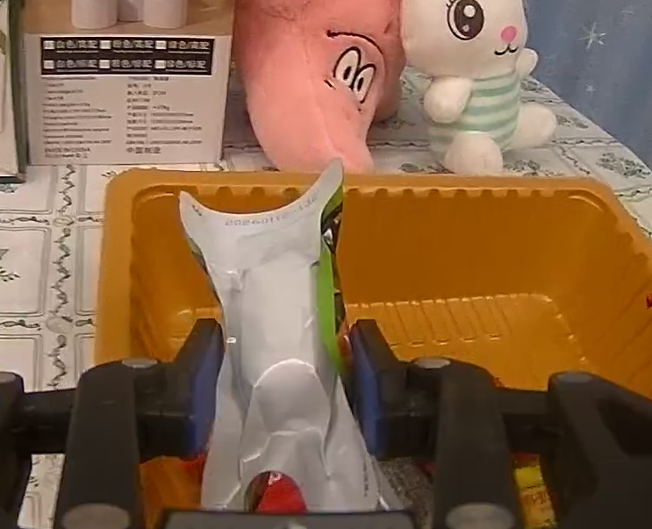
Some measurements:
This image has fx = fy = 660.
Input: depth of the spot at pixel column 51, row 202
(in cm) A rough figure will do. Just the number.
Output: 37
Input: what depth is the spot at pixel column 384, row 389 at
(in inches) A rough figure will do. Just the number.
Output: 4
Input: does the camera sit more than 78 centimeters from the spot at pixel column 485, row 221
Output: nope
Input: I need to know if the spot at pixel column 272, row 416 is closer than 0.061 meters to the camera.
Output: nope
